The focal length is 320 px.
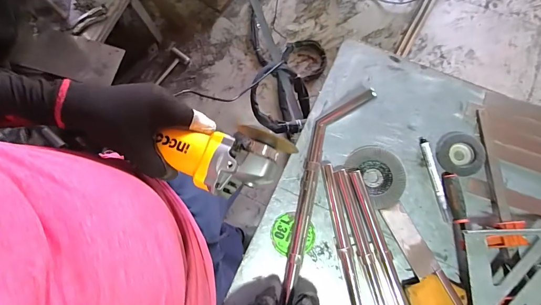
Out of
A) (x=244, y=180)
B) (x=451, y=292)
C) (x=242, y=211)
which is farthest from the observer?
(x=242, y=211)

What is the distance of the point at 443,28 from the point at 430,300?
1.43 metres

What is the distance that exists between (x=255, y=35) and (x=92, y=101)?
1.27m

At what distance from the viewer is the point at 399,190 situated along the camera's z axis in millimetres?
497

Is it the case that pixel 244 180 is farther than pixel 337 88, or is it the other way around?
pixel 337 88

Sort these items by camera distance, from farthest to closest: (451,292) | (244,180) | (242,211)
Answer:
1. (242,211)
2. (451,292)
3. (244,180)

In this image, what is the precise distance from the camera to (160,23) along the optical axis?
1.59 metres

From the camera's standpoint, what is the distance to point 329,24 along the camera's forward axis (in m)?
1.55

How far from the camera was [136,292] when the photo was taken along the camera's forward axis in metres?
0.29

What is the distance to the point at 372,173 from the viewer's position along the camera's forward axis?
20.18 inches

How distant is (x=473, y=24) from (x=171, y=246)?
5.644ft

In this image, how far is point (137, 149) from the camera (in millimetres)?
404

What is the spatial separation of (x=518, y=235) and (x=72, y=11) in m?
1.38

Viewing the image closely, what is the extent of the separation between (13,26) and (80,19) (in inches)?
7.56

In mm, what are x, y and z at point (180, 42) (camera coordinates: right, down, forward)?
(-434, -531, 1572)

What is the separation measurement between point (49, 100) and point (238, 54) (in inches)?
48.74

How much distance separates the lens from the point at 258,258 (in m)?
0.50

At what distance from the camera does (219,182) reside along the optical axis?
382 mm

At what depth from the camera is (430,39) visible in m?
1.49

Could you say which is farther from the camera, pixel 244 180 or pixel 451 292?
pixel 451 292

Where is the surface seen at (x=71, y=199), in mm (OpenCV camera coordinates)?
(-170, 40, 276)

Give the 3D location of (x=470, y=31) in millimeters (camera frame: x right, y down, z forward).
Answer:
(935, -565, 1513)

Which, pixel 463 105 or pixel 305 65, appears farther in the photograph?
pixel 305 65
